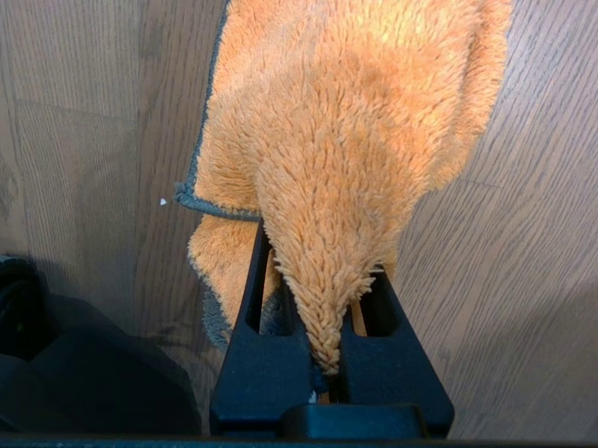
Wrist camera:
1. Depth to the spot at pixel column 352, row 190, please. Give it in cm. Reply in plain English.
In camera coordinates, the spot at pixel column 352, row 190 has a depth of 9.0 cm.
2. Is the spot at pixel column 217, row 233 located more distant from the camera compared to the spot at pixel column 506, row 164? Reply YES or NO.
NO.
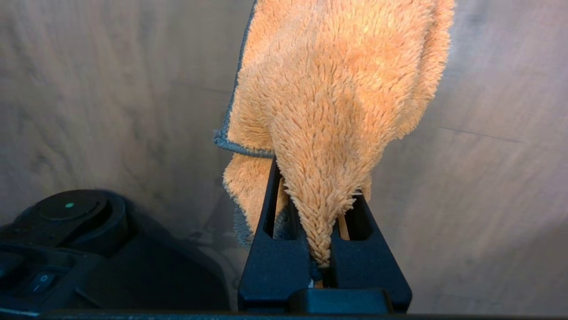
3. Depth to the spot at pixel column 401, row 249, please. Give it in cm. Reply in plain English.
In camera coordinates, the spot at pixel column 401, row 249 has a depth of 48.3 cm.
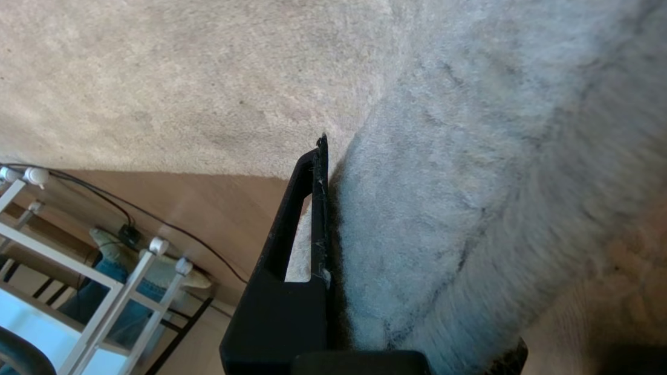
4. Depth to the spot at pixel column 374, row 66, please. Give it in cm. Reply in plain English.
In camera coordinates, the spot at pixel column 374, row 66 has a depth of 27.1 cm.
